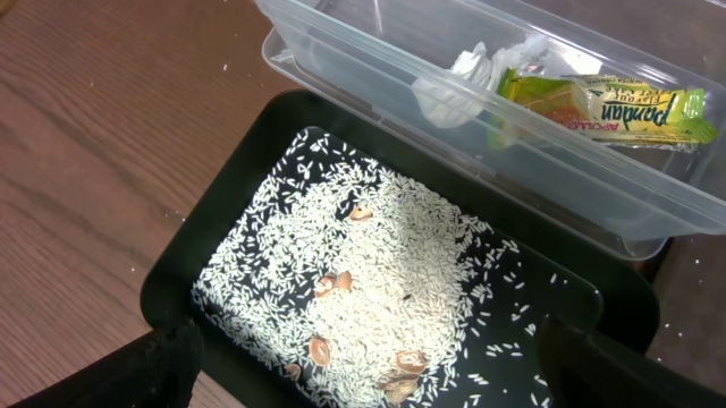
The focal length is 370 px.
Give a pixel on the crumpled tissue, and its distance along the optical axis in inches. If it isn't there, say 'missing'.
Answer:
(x=455, y=96), 7 in
What is the lateral distance, with direction, from the gripper tips to the snack wrapper located at (x=600, y=108)? Give it in inches. Roughly is fine. Use signs: + is left. If it isn't there, say 'missing'.
Answer:
-6
